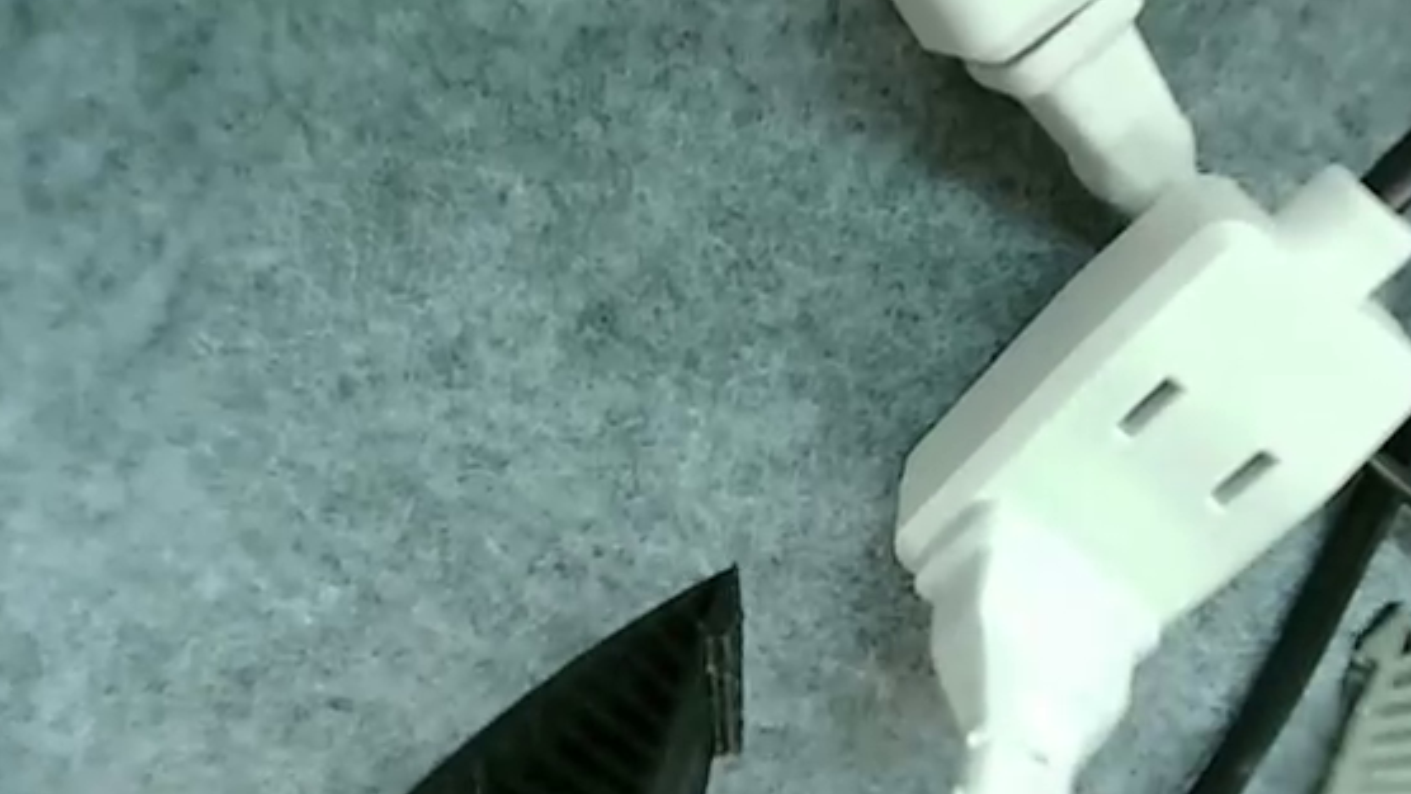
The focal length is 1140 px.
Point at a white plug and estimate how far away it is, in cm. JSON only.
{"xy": [1219, 371], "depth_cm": 10.5}
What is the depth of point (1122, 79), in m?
0.107
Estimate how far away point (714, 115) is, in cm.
12.4
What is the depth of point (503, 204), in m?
0.124
